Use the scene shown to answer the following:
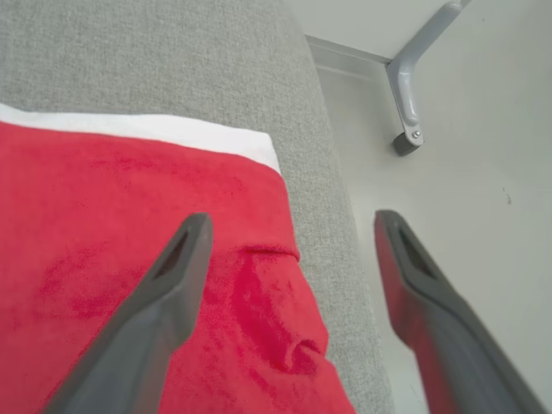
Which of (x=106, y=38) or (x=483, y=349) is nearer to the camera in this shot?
(x=483, y=349)

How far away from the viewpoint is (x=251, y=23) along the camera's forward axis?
0.931 feet

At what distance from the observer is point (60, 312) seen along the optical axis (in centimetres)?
15.5

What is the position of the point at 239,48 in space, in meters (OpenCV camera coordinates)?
(-0.023, -0.104, 0.266)

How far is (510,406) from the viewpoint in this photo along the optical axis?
6.1 centimetres

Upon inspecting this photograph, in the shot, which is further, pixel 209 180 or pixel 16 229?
pixel 209 180

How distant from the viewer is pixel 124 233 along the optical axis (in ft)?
0.578

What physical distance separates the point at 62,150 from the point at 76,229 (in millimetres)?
37

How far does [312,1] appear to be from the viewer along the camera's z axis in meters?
0.708

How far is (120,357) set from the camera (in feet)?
0.225

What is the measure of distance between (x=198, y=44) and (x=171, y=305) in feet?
0.667

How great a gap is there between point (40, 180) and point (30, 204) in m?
0.011

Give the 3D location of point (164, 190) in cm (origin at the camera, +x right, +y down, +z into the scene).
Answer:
(-5.1, -0.7, 19.1)

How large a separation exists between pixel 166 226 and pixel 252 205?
4.4 centimetres

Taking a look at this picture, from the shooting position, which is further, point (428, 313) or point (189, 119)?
point (189, 119)

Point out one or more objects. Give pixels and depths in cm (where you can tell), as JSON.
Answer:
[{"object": "folded red garment", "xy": [36, 292], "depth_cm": 15.4}, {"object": "pale floor", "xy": [534, 143]}, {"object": "grey metal leg", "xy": [406, 88]}]

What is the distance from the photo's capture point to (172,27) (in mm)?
240

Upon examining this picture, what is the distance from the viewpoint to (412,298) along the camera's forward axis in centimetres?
8.2
